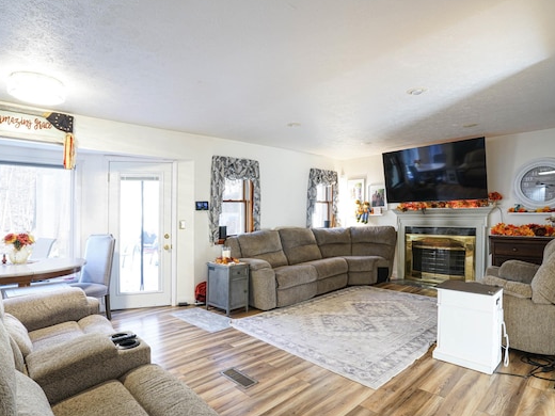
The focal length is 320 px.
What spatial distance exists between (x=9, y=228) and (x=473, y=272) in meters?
7.06

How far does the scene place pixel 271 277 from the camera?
455 centimetres

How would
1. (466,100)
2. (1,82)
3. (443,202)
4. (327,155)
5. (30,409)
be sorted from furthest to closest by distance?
(327,155) → (443,202) → (466,100) → (1,82) → (30,409)

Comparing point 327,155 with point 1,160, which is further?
point 327,155

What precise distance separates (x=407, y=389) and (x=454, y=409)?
0.34 m

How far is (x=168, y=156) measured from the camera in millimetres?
4768

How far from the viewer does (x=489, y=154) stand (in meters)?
5.49

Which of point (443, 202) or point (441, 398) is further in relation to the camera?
point (443, 202)

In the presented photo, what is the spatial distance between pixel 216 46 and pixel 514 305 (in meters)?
3.50

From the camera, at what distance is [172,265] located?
196 inches

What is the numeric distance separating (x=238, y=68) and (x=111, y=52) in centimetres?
98

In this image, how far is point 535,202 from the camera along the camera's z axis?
501cm

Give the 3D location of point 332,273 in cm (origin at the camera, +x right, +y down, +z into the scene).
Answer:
(92, 111, 546)

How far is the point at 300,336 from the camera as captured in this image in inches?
140

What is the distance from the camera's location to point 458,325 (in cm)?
295

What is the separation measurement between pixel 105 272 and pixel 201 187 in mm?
1844

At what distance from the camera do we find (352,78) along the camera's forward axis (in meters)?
2.98

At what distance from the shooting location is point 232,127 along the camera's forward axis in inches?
184

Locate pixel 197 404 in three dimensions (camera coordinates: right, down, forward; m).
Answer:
(-0.35, 0.87, 1.42)

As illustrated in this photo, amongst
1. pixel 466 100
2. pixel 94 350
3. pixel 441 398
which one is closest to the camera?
pixel 94 350

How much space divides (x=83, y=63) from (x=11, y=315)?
6.46 ft

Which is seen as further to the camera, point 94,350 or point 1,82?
point 1,82

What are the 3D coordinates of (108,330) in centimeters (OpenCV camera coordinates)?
(-124, 90, 237)
